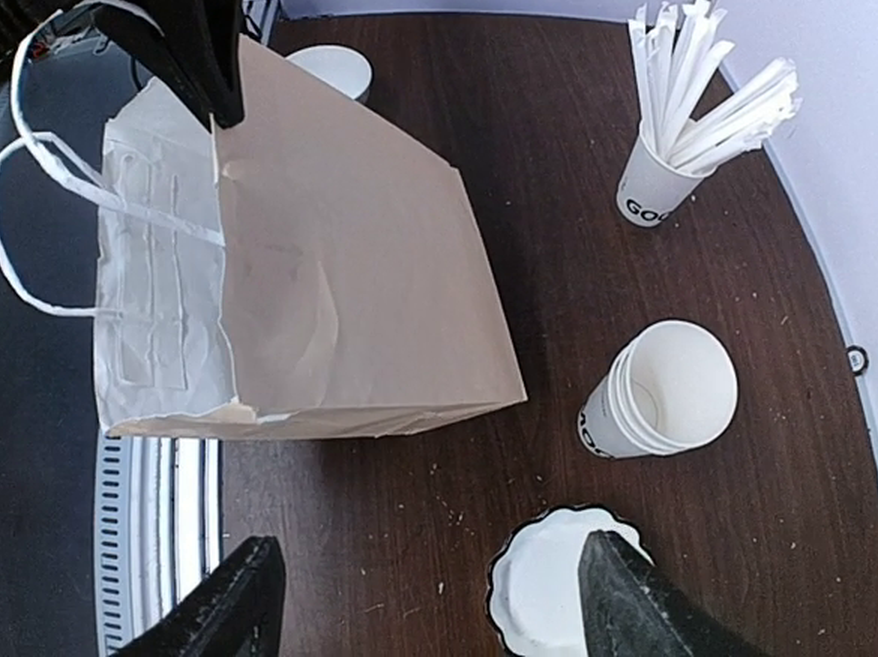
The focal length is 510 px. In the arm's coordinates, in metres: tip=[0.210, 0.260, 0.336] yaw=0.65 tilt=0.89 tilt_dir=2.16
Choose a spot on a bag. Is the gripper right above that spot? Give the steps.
Bag: pixel (294, 282)
Going straight down, the gripper lands at: (404, 542)
Error right in the picture ≈ -0.051 m
Error up in the picture ≈ 0.107 m
Picture right, in the arm's axes = (cos(yaw), sin(yaw)) = (cos(0.65), sin(0.65)) = (0.796, 0.605)
Picture up, in the arm's axes = (-sin(yaw), cos(yaw)) = (-0.605, 0.796)
Move = error right × picture right + error up × picture up = -0.051 × (0.796, 0.605) + 0.107 × (-0.605, 0.796) = (-0.105, 0.054) m
New position = tip + move = (0.210, 0.260) + (-0.105, 0.054) = (0.105, 0.314) m
Length of the move = √((-0.105)² + 0.054²) = 0.118 m
Lined up (within 0.02 m)? 0.118 ≥ 0.02, so no
